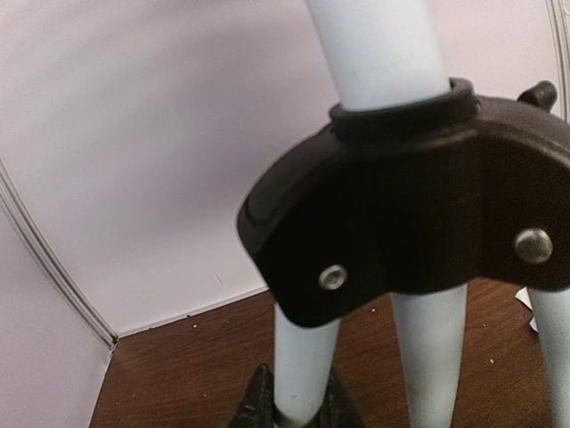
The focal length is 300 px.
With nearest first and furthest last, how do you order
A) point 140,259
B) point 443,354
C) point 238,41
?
point 443,354 < point 238,41 < point 140,259

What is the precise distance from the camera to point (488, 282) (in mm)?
353

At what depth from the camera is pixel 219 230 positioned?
0.500 meters

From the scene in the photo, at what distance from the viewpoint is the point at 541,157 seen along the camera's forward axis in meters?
0.033

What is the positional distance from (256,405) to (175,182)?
17.53 inches

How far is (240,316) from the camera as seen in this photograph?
1.594 ft

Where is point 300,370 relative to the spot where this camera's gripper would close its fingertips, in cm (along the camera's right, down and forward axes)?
(0.1, -2.0, -3.2)

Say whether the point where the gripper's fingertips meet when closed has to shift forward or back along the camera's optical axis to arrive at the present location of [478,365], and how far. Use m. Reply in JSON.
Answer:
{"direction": "forward", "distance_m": 0.171}

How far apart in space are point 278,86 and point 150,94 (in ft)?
0.647

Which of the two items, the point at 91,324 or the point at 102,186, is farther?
the point at 91,324

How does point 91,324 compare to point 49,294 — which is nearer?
point 49,294

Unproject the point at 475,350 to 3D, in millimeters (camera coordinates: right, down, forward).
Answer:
(210, 147, 281)

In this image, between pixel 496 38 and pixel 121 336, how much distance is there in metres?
0.993

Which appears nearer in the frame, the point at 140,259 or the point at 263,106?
the point at 263,106

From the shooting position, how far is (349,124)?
0.043 meters

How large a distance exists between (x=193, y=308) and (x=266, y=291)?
6.48 inches

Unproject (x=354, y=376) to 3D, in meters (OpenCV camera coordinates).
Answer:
(0.073, 0.181, 0.319)

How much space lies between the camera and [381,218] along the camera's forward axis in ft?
0.143

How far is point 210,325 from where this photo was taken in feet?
1.595

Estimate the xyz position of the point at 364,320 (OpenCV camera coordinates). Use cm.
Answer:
(9.8, 13.3, 38.9)

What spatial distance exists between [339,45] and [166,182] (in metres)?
0.467

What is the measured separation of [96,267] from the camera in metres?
0.498

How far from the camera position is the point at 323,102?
0.437 meters

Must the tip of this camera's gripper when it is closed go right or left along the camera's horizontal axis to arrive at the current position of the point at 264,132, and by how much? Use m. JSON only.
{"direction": "left", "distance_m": 0.045}

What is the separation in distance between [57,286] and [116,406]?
0.900 ft

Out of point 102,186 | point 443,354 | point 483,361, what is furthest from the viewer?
point 102,186

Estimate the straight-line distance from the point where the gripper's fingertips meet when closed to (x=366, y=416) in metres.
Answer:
0.245
